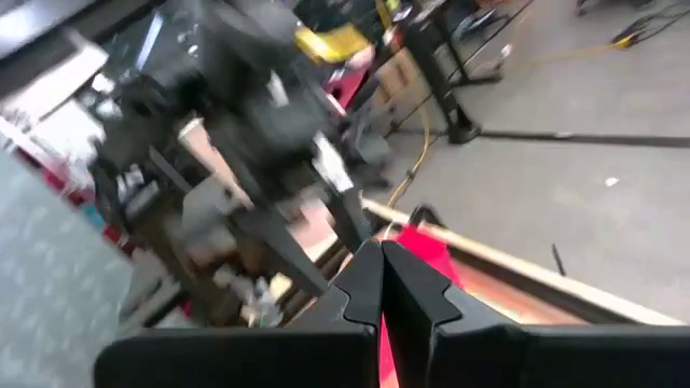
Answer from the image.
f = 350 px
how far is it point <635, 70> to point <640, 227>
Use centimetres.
135.0 centimetres
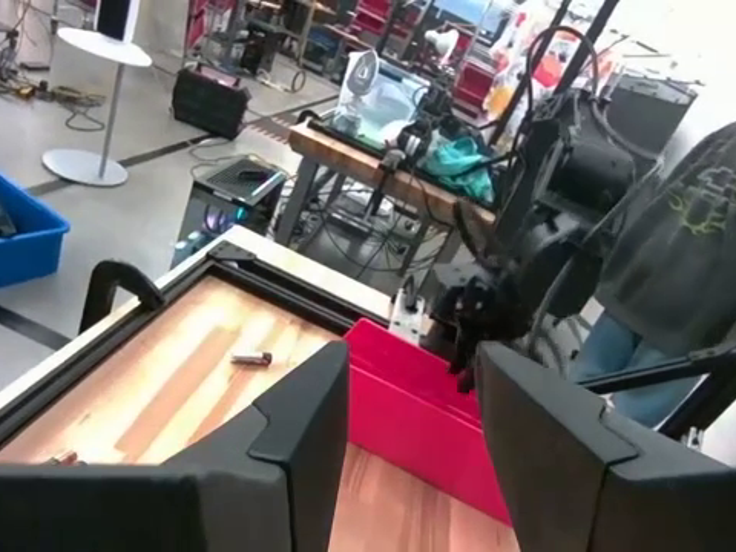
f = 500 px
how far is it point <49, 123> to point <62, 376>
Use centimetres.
321.0 centimetres
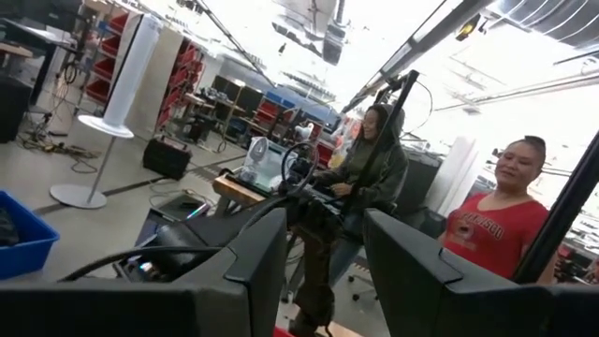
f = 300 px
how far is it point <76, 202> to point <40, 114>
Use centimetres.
196.3 centimetres
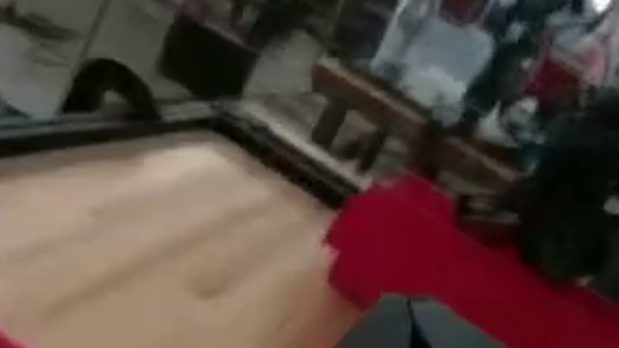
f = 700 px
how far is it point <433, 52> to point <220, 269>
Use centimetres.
163.7 centimetres
